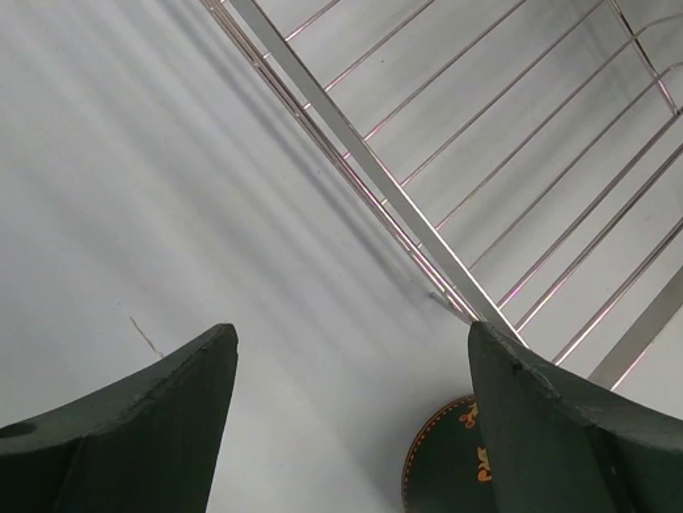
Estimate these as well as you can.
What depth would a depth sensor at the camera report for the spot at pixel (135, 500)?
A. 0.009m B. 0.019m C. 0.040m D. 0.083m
D. 0.083m
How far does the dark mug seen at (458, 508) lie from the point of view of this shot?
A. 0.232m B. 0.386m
A. 0.232m
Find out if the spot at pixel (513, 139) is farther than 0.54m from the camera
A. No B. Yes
A. No
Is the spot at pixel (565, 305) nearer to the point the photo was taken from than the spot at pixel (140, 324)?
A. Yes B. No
B. No
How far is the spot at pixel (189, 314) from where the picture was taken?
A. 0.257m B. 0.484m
A. 0.257m
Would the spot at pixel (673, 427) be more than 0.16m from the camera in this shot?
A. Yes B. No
B. No
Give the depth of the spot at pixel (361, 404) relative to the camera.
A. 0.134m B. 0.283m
B. 0.283m
